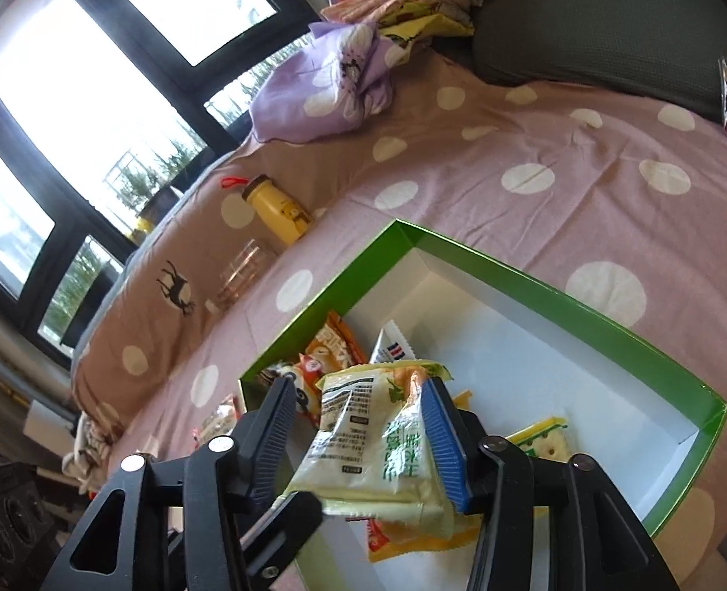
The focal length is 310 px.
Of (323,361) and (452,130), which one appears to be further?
(452,130)

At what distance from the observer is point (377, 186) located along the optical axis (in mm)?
477

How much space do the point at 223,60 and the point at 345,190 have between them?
924 mm

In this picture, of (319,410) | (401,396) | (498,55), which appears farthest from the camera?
(498,55)

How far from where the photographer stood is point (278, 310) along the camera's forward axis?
41.5 cm

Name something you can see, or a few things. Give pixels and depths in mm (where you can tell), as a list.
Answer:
- polka-dot bedspread [541, 131]: 350 mm
- green-rimmed box [556, 288]

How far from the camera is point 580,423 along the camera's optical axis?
0.144 m

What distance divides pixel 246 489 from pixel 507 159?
1.390 ft

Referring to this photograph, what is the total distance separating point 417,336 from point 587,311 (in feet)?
0.513

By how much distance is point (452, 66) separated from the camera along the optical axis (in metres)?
0.525

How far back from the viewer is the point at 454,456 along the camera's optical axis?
7.4 centimetres

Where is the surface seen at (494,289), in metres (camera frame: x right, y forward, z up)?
(0.088, 0.200, 0.005)

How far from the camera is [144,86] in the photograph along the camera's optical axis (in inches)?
30.74

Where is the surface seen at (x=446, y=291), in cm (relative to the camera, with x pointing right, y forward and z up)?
(7.3, 27.2, 0.4)

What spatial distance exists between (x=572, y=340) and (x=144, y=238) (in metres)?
1.360

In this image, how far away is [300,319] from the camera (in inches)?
10.02

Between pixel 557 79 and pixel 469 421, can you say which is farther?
pixel 557 79

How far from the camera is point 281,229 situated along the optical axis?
1.708 ft
